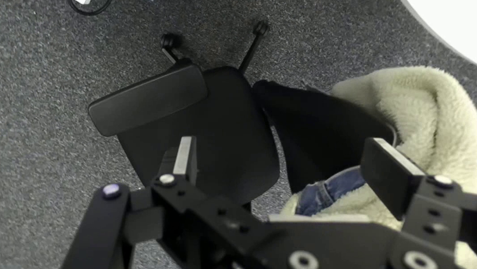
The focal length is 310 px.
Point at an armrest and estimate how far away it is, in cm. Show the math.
Position in the image: (149, 100)
Opposite edges: (93, 122), (203, 78)
Apparent size = sqrt((203 - 93)**2 + (122 - 78)**2) = 118 px
True size ~ 23.6 cm
Distance from the camera = focal length * true size / apparent size = 310 * 23.6 / 118 = 62.0 cm
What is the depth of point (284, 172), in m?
1.49
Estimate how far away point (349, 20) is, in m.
1.25
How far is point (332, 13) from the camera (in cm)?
124.5
